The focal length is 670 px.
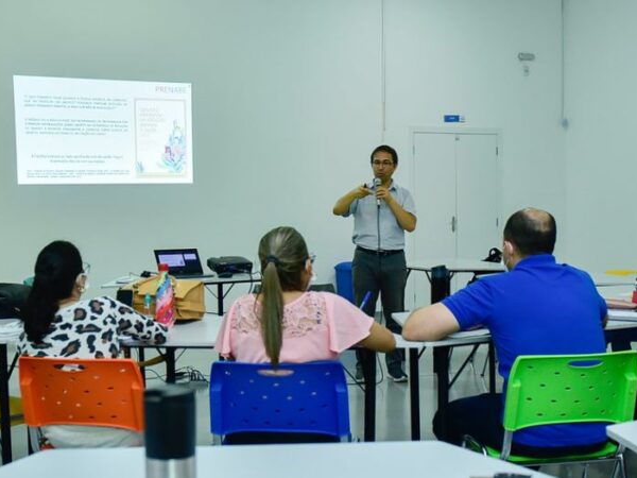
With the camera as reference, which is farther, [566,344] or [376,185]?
[376,185]

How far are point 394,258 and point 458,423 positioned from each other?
228 centimetres

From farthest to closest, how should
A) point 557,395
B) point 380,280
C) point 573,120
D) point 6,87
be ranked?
1. point 573,120
2. point 6,87
3. point 380,280
4. point 557,395

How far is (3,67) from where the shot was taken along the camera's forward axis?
5588mm

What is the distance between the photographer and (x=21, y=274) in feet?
18.9

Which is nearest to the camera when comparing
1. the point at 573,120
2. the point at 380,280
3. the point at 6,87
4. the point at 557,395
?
the point at 557,395

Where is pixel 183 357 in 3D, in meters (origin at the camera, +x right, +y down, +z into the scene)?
(-1.08, 0.94, 5.28)

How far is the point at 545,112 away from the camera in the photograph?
7633 millimetres

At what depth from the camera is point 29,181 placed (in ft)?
18.7

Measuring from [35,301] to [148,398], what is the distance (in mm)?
1655

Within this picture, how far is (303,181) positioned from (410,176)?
122 cm

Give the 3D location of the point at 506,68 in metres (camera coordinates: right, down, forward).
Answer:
(2.06, -1.87, 7.45)

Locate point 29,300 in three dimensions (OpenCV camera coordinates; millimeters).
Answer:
(-960, 203, 2171)

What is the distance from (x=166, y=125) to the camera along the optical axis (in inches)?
238

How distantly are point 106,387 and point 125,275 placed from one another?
4.17m

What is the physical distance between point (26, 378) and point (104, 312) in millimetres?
321

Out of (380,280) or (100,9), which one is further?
(100,9)

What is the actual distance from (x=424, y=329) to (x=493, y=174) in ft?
18.3

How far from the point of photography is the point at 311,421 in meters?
1.91

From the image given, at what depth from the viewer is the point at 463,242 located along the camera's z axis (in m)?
7.38

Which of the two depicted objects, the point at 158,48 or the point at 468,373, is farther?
the point at 158,48

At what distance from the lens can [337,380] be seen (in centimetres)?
188

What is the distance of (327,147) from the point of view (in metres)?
6.76
